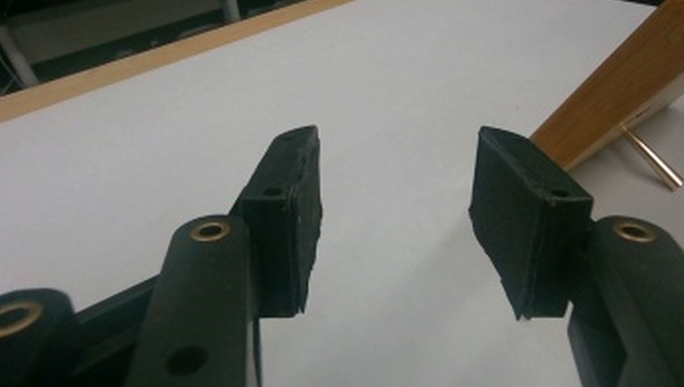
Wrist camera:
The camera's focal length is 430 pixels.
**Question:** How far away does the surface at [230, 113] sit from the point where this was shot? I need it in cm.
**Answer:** 30.6 cm

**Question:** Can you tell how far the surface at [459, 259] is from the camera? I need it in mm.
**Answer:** 195 mm

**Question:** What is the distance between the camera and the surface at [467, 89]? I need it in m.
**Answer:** 0.315 m

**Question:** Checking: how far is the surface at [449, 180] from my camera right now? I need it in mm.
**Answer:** 237 mm

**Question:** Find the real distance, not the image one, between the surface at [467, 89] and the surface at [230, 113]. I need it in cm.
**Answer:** 17.4 cm

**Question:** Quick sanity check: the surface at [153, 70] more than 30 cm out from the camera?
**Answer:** Yes

